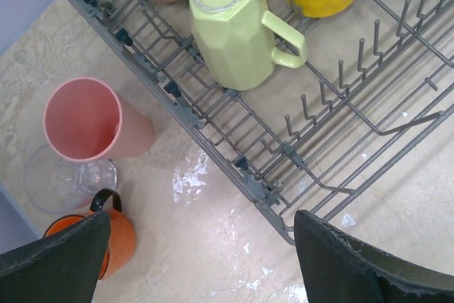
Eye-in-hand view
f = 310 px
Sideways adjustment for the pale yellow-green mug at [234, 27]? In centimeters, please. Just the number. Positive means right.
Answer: +2.4
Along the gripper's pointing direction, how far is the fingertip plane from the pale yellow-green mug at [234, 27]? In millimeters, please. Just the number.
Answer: 195
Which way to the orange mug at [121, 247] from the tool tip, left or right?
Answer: left
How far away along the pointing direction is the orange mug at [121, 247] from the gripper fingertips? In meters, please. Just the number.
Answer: 0.101
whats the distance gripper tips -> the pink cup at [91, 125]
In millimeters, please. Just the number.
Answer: 286
